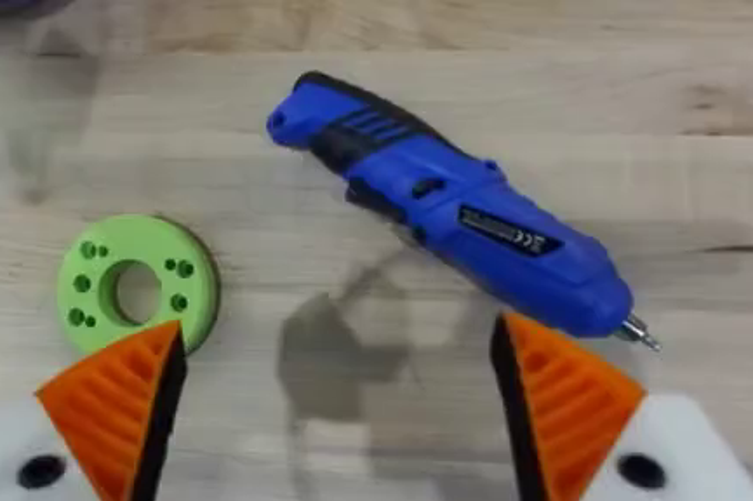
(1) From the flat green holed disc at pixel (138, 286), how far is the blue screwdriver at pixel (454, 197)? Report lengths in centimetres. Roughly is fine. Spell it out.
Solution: nineteen centimetres
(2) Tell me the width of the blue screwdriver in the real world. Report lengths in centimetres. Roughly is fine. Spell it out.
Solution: five centimetres
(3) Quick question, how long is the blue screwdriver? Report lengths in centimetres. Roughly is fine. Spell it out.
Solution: twenty-two centimetres
